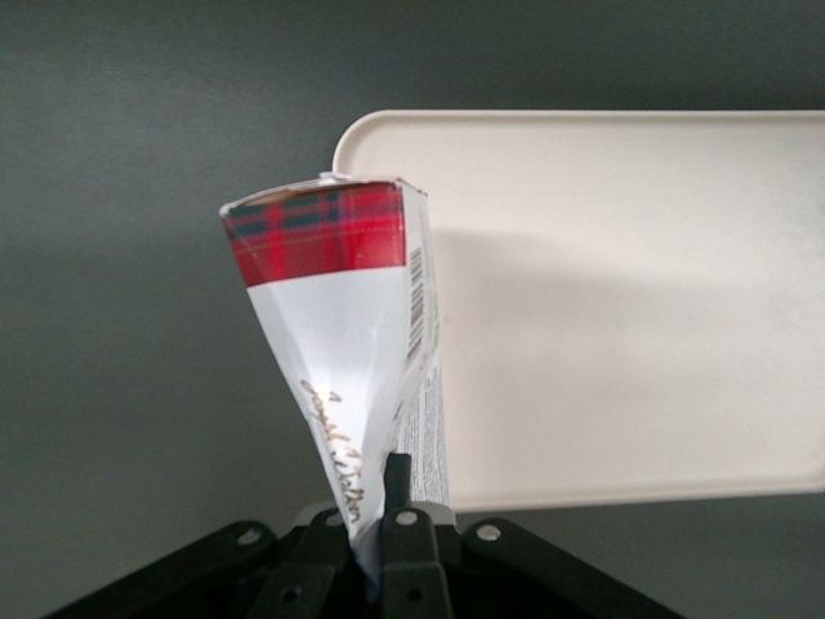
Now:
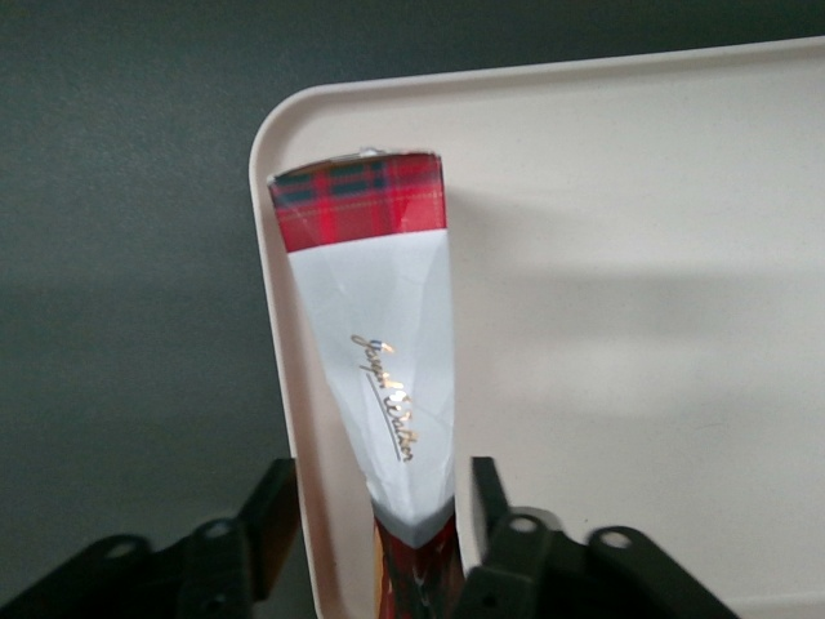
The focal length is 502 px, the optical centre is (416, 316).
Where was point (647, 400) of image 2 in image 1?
[585, 344]
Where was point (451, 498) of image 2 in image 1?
moved
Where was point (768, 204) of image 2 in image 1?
[672, 218]
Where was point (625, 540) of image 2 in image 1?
on the gripper
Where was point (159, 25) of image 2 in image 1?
[273, 56]
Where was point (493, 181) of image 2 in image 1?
[494, 186]
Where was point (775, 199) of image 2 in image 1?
[677, 215]
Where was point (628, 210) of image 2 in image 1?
[582, 214]
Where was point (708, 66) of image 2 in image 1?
[641, 123]
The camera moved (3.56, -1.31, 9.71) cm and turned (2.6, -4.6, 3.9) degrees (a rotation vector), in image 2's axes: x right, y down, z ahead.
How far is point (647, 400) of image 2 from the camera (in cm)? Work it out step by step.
Same point in image 1: (585, 344)
Lens distortion: small
Corrected for the turn = (585, 344) rotated by (-2.6, 4.6, -3.9) degrees = (634, 355)
Shift in y = 355 - 400 = -45 px
Pixels from centre = 355 - 316 = 39 px
Depth = (focal length * move down - pixels from centre * move ahead) / shift = (502 * (-1.31) - 39 * 9.71) / (-45) = (-657.62 - 378.69) / (-45) = -1036.31 / (-45) = 23.0 cm
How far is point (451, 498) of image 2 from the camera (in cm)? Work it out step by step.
Same point in image 1: it moved, so can't triangulate
Depth ≈ 11.4 cm
